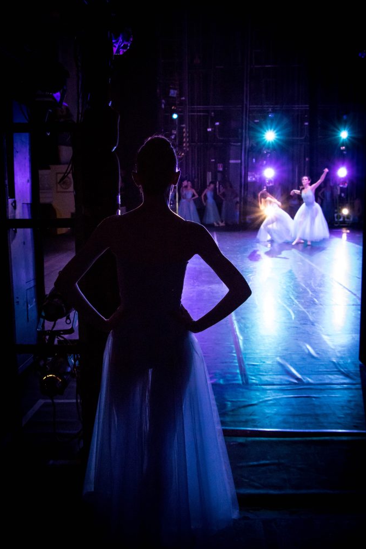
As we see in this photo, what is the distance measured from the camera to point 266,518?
7.50ft

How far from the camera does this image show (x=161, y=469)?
1.82 metres

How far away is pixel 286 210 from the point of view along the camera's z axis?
1886cm

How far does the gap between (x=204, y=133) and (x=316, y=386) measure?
57.5 ft

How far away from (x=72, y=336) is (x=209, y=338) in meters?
1.60

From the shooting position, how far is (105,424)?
6.14ft

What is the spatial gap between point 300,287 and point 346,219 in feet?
41.0

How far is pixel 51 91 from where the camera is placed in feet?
9.07

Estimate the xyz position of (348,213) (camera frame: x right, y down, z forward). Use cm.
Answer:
(665, -245, 1866)

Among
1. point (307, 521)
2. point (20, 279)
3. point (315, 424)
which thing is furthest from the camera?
point (20, 279)

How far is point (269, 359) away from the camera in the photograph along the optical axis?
455cm

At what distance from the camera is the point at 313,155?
16.1 metres

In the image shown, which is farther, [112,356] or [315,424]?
[315,424]

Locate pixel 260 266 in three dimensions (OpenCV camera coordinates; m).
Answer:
(1.53, -0.16, 9.22)

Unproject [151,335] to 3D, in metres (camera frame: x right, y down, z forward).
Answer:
(-0.12, 0.24, 1.80)

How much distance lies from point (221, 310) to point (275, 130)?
19.4 m

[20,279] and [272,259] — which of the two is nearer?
[20,279]

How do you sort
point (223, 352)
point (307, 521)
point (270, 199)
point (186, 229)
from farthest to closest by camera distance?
point (270, 199), point (223, 352), point (307, 521), point (186, 229)

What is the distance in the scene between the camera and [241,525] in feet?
7.30

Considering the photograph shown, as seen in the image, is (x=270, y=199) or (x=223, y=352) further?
(x=270, y=199)

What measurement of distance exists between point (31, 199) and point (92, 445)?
8.65 ft

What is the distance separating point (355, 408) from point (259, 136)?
17.8m

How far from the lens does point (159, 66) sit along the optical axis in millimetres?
12064
